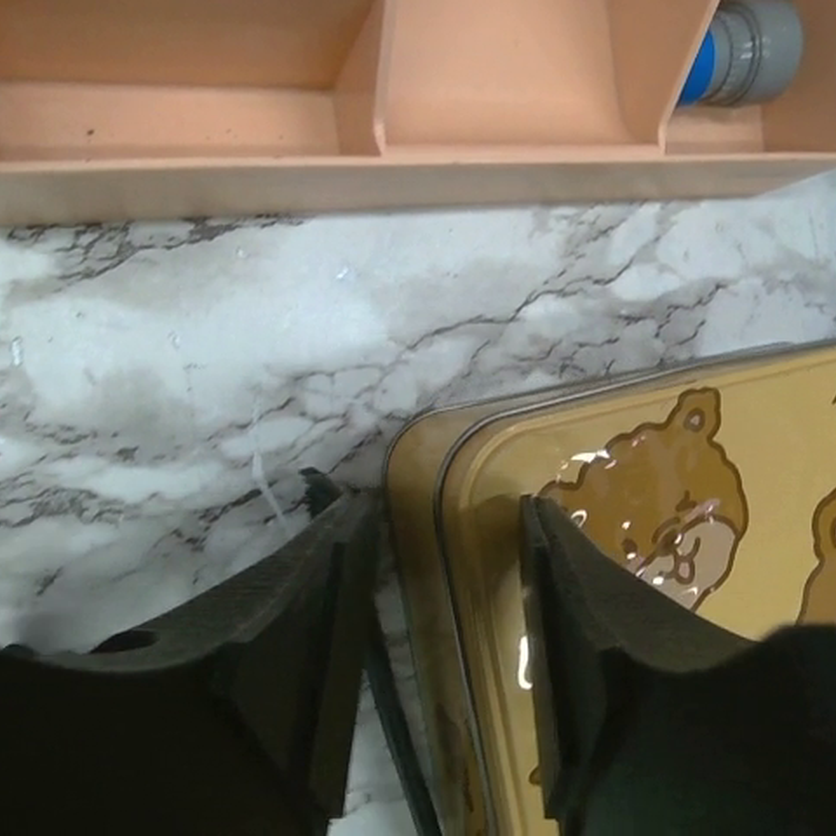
[INFO] the gold tin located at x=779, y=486 horizontal offset from tool tip (meters; count right as positive): 0.09
[INFO] gripper tip distance to the organizer located at x=63, y=108 (meters): 0.13
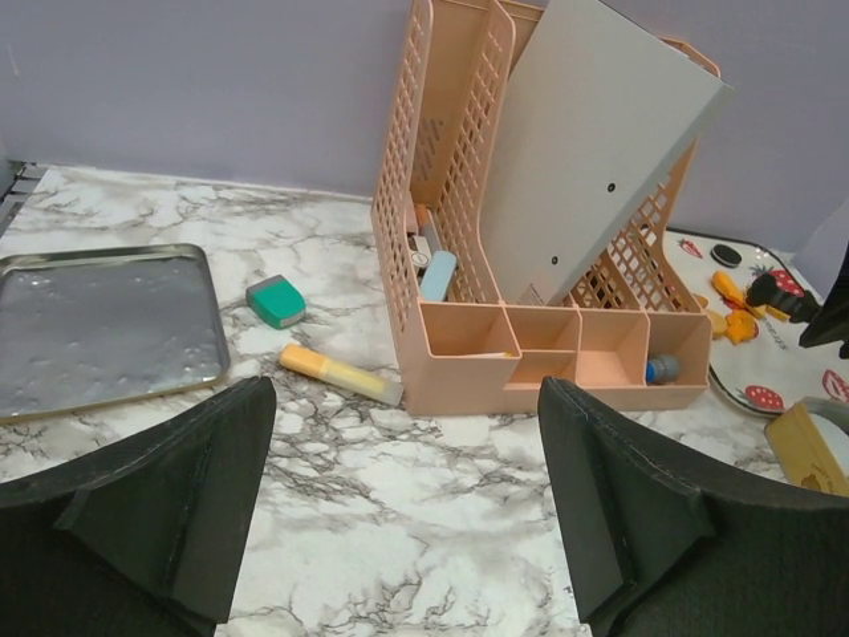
[INFO] the peach plastic organiser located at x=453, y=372 horizontal offset from tool tip (meters; use signs: + is right): 0.03
[INFO] gripper tip distance to the yellow marker located at x=299, y=358 (meters): 0.35
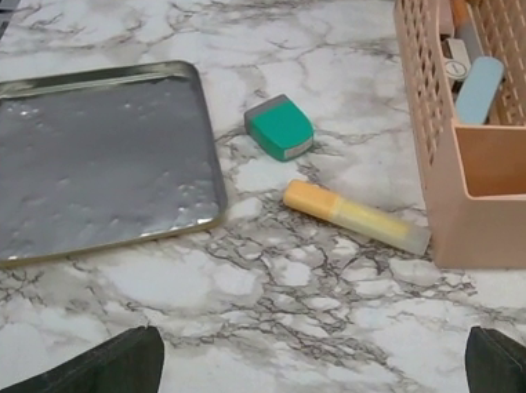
[INFO] the yellow highlighter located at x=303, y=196 horizontal offset from tool tip (meters; positive means right): -0.02
[INFO] gripper tip distance to the teal eraser located at x=282, y=128 (meters): 0.33
